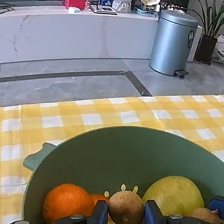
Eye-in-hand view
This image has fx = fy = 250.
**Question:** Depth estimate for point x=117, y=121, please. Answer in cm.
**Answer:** around 39.9 cm

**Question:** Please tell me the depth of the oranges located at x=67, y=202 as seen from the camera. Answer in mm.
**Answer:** around 184 mm

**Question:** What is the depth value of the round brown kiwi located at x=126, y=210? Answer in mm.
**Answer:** around 131 mm

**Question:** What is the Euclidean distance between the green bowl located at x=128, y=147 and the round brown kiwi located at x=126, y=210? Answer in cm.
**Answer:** around 13.0 cm

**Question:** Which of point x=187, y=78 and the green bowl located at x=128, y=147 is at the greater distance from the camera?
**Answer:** point x=187, y=78

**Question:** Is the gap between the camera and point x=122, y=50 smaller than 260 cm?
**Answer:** yes

